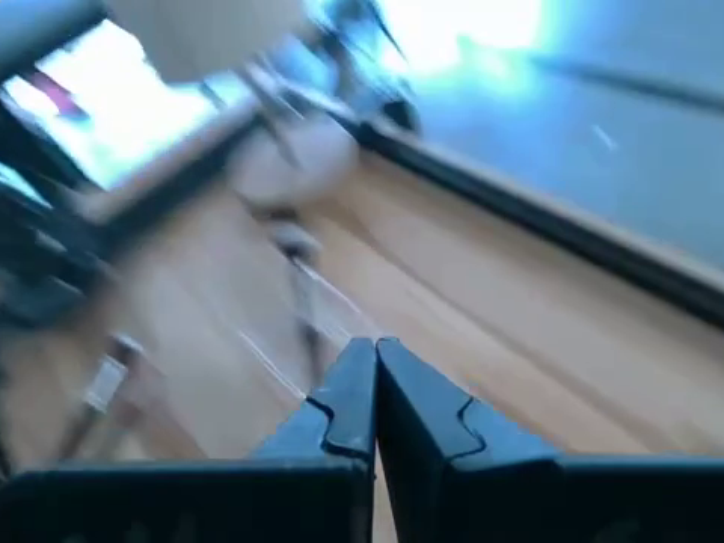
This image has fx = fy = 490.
> Is it the spot at pixel column 714, row 142 or the spot at pixel column 590, row 379 that's closer to the camera?
The spot at pixel column 590, row 379 is in front.
> What's the distance from my viewpoint to the spot at pixel column 677, row 201? Use feet.
About 4.8 feet from the camera.
> From the camera, how far is the spot at pixel column 569, row 386? Use feet.
1.1 feet or so.
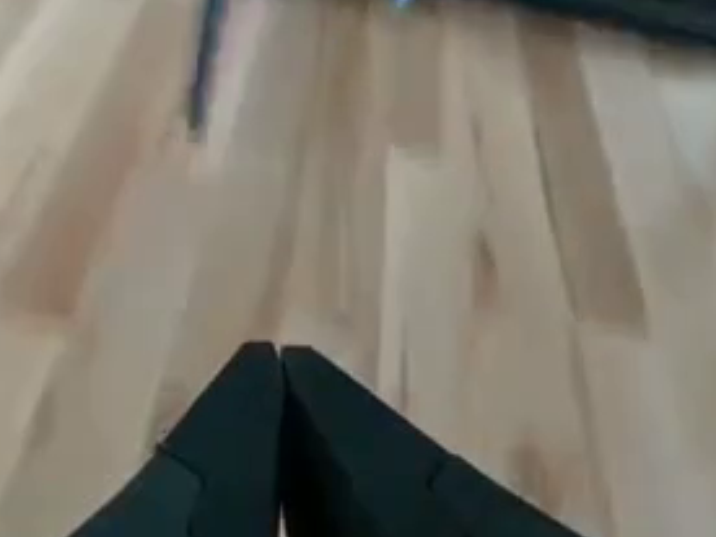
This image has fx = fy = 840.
> Is it the spot at pixel column 356, row 354 or the spot at pixel column 398, row 232 that's closer to the camera?
The spot at pixel column 356, row 354 is in front.
> What's the distance from my viewpoint to the spot at pixel column 351, row 437? Use feet.
About 0.3 feet from the camera.
> From the camera, how far is the spot at pixel column 618, row 501? Use feet.
1.2 feet or so.
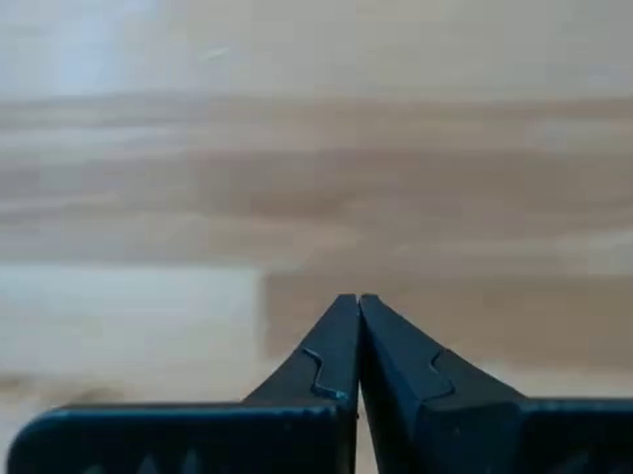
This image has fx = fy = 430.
> What's the distance from my viewpoint to the spot at pixel column 8, row 107? Use feet.
About 0.4 feet from the camera.
> From the camera, how far is the spot at pixel column 408, row 406? Use feet.
0.2 feet or so.
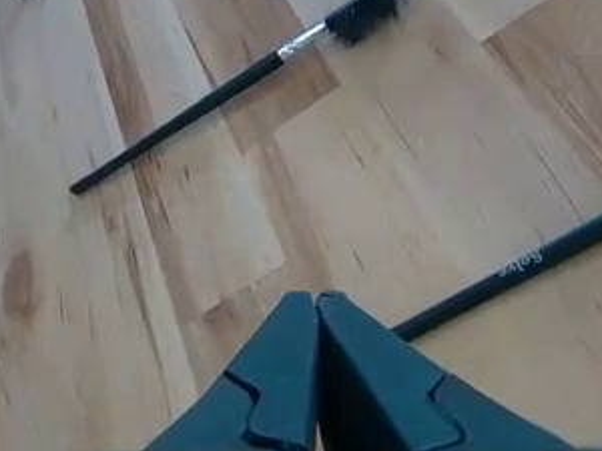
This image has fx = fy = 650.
> What's the distance from my viewpoint to the spot at pixel column 370, row 297? Use feet.
About 0.6 feet from the camera.
> From the camera, how far is the spot at pixel column 187, row 373? Use feet.
0.7 feet or so.
